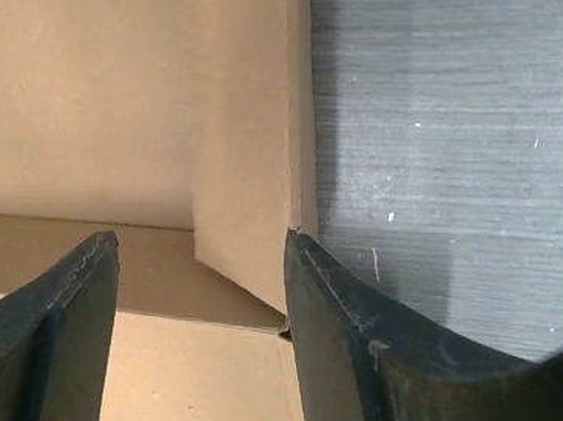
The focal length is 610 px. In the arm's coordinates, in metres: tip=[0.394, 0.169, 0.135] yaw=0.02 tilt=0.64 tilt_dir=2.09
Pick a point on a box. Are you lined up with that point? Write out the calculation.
Box: at (16, 11)
Going straight down, the gripper lands at: (269, 155)
Error right in the picture ≈ -0.133 m
Error up in the picture ≈ 0.045 m
Picture right, in the arm's axes = (cos(yaw), sin(yaw)) = (cos(0.02), sin(0.02)) = (1.000, 0.020)
Picture up, in the arm's axes = (-sin(yaw), cos(yaw)) = (-0.020, 1.000)
Move = error right * picture right + error up * picture up = -0.133 * (1.000, 0.020) + 0.045 * (-0.020, 1.000) = (-0.134, 0.042) m
Target = tip + move = (0.394, 0.169) + (-0.134, 0.042) = (0.260, 0.211) m
Length of the move = sqrt((-0.134)^2 + 0.042^2) = 0.140 m
Lined up (within 0.02 m)? 0.140 >= 0.02, so no
